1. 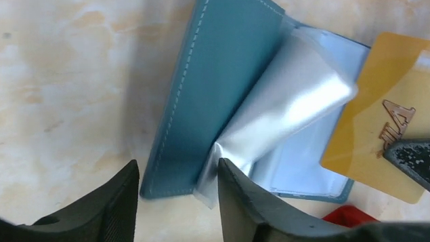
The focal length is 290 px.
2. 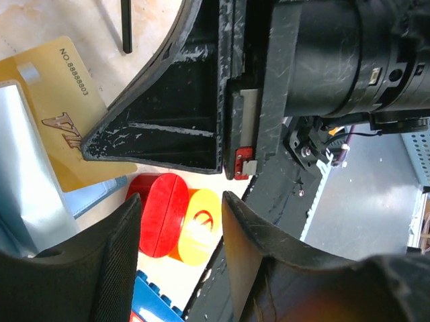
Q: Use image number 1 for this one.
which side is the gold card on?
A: right
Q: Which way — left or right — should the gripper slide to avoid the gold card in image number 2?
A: right
